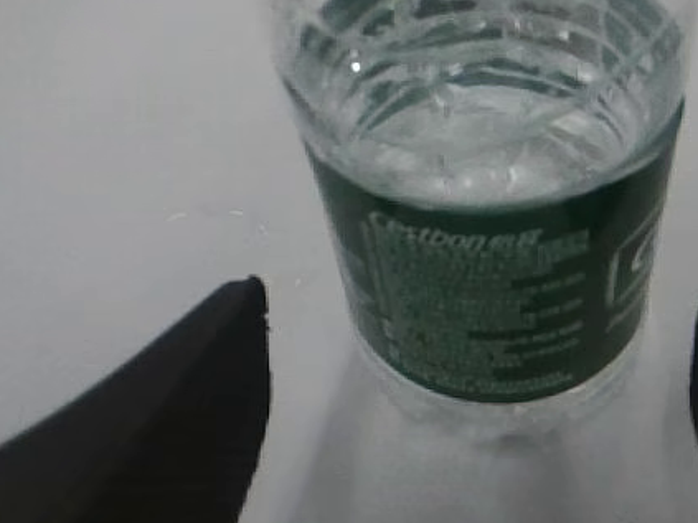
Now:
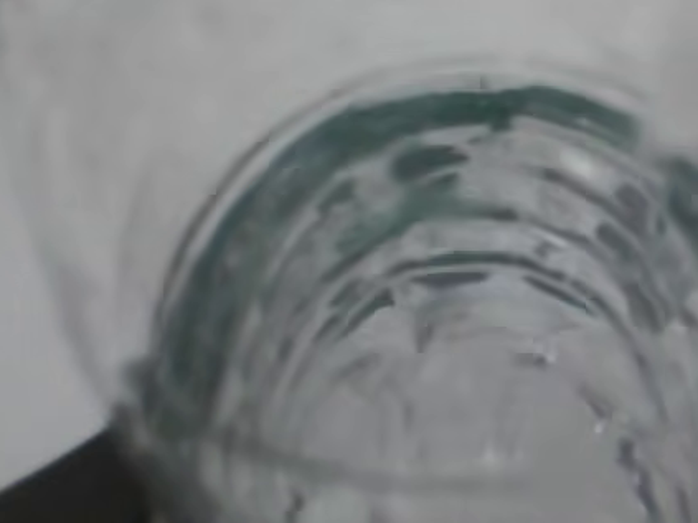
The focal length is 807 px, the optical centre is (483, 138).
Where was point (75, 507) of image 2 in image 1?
on the gripper
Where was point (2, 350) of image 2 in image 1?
out of view
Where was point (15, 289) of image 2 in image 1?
out of view
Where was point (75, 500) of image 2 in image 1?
on the gripper
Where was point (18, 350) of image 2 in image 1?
out of view
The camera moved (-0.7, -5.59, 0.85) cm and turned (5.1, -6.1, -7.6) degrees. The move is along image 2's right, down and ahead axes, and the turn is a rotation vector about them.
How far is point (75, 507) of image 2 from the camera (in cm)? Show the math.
In image 1: it moves with the camera, so can't triangulate
Depth ≈ 6.6 cm
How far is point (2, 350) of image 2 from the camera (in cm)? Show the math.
In image 1: out of view, so can't triangulate
Depth ≈ 23.4 cm
